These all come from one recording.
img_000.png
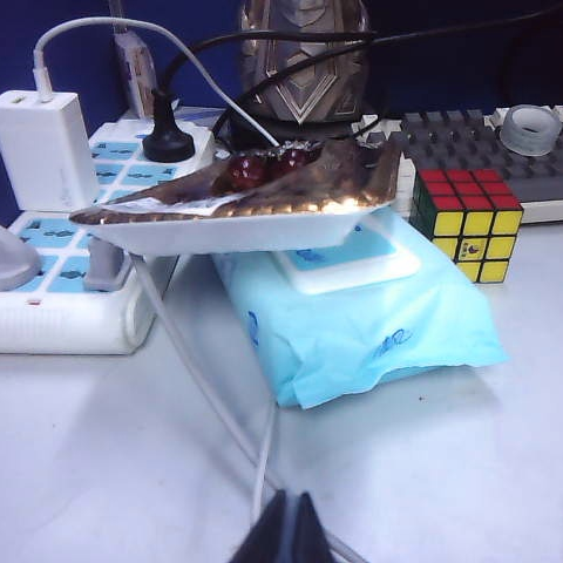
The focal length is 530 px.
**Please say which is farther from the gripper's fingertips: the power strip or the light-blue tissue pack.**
The power strip.

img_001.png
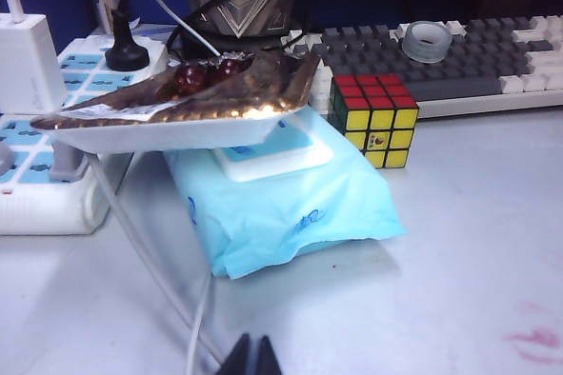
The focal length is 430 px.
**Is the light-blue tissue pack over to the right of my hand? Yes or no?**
No.

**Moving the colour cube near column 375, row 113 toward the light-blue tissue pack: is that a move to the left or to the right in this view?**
Left.

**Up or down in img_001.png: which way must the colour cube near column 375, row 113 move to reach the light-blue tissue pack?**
Down.

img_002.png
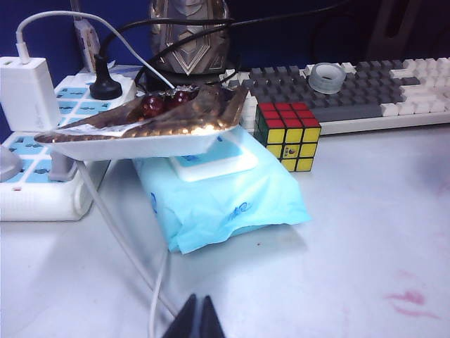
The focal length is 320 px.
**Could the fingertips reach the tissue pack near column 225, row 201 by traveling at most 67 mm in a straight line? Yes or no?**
No.

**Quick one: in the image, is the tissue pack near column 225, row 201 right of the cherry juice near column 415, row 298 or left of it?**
Left.

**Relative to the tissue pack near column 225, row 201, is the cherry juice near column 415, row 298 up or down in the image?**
Down.

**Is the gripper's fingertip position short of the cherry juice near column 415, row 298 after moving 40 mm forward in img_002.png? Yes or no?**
Yes.

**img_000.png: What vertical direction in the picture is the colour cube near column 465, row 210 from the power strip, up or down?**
Up.

